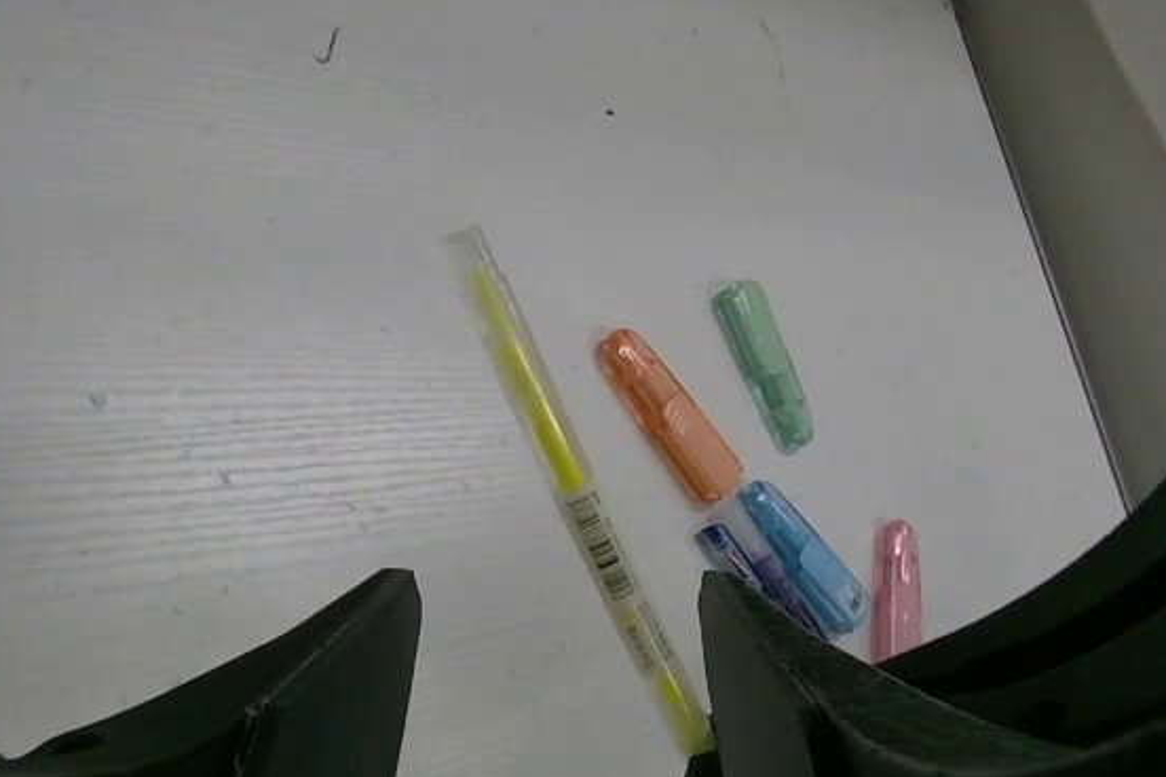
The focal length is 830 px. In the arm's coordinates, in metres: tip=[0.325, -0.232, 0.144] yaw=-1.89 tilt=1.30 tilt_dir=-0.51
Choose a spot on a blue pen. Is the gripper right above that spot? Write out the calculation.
Blue pen: at (839, 600)
Where the gripper would land: (329, 675)
Gap right in the picture ~ 0.226 m
Gap up in the picture ~ 0.047 m
Picture right, in the arm's axes = (cos(yaw), sin(yaw)) = (cos(-1.89), sin(-1.89)) = (-0.314, -0.949)
Picture up, in the arm's axes = (-sin(yaw), cos(yaw)) = (0.949, -0.314)
Move = gap right * picture right + gap up * picture up = 0.226 * (-0.314, -0.949) + 0.047 * (0.949, -0.314) = (-0.026, -0.229) m
Target = tip + move = (0.325, -0.232) + (-0.026, -0.229) = (0.299, -0.461) m
Length of the move = sqrt((-0.026)**2 + (-0.229)**2) = 0.230 m
Lined up (within 0.02 m)? 0.230 >= 0.02, so no
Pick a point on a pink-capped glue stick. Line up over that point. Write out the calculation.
Pink-capped glue stick: at (894, 632)
Where the gripper would land: (329, 675)
Gap right in the picture ~ 0.267 m
Gap up in the picture ~ 0.038 m
Picture right, in the arm's axes = (cos(yaw), sin(yaw)) = (cos(-1.89), sin(-1.89)) = (-0.314, -0.949)
Picture up, in the arm's axes = (-sin(yaw), cos(yaw)) = (0.949, -0.314)
Move = gap right * picture right + gap up * picture up = 0.267 * (-0.314, -0.949) + 0.038 * (0.949, -0.314) = (-0.048, -0.265) m
Target = tip + move = (0.325, -0.232) + (-0.048, -0.265) = (0.277, -0.497) m
Length of the move = sqrt((-0.048)**2 + (-0.265)**2) = 0.269 m
Already lined up (within 0.02 m)? 0.269 >= 0.02, so no
